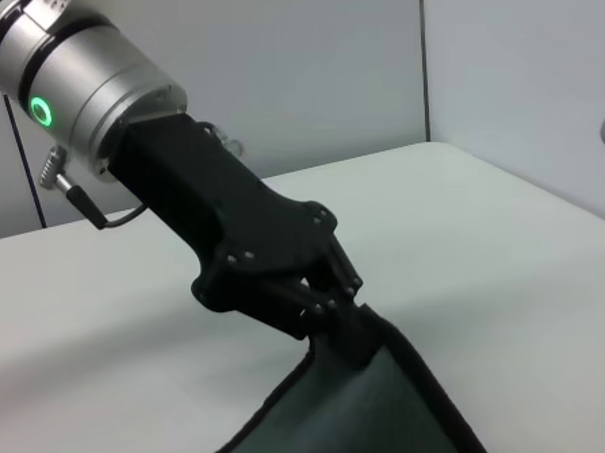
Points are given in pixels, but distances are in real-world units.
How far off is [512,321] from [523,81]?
0.268 m

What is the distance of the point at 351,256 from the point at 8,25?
318mm

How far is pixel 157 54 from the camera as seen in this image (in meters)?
0.754

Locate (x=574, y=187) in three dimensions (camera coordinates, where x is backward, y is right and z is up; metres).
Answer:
(-0.684, 0.229, 0.033)

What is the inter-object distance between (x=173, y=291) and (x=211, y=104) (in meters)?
0.226

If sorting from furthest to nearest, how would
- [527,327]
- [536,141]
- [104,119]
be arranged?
1. [536,141]
2. [527,327]
3. [104,119]

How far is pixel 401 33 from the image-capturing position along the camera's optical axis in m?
0.829

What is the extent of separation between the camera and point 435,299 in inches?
22.46

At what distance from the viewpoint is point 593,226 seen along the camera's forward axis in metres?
0.654

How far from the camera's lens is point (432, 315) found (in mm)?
552

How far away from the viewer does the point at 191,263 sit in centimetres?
67.9

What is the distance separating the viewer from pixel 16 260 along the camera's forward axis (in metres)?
0.707

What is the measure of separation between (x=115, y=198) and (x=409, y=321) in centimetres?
37.9

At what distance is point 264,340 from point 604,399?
221 millimetres

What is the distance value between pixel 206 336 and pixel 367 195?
0.255 metres

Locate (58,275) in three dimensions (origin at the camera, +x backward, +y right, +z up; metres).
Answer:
(-0.676, -0.196, -0.040)

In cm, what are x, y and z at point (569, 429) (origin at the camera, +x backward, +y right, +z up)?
(-43.2, 14.3, -10.9)

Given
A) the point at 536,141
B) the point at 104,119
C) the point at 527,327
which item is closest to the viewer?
the point at 104,119

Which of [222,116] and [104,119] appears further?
[222,116]

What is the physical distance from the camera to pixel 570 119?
2.193 feet

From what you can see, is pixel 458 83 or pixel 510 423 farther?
pixel 458 83

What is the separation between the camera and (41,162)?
0.762 meters

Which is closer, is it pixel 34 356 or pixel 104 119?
pixel 104 119
